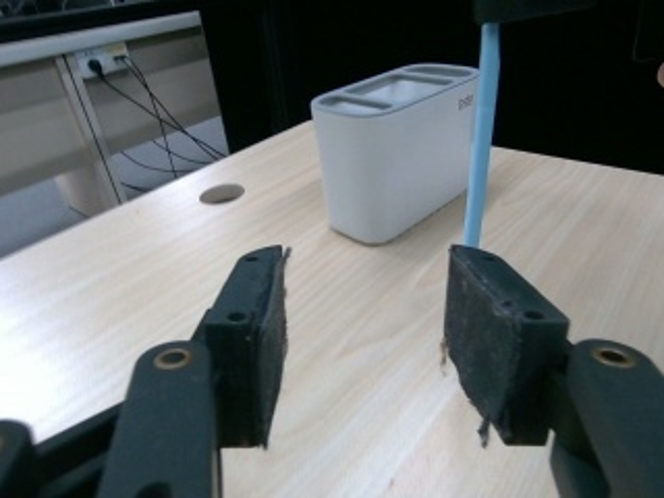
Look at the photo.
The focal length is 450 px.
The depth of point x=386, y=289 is 32.6 cm.
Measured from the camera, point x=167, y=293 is 34.6 cm away.
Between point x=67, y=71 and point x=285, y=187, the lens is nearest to point x=285, y=187.
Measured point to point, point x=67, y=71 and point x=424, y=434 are 155.9 cm apart.
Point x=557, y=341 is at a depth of 7.1 cm.
